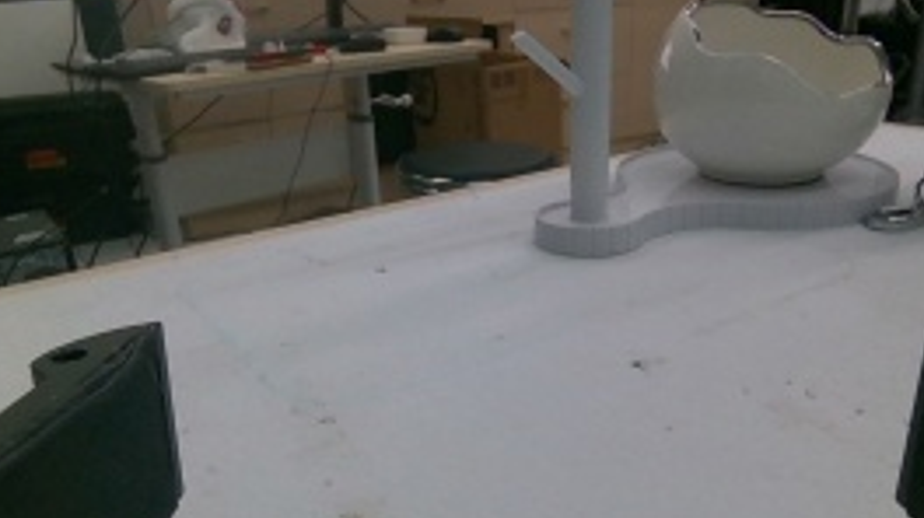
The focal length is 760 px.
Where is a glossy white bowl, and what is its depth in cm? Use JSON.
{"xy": [775, 89], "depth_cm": 40.2}
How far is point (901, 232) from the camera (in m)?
0.402
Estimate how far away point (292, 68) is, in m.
1.440
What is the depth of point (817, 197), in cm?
41.8
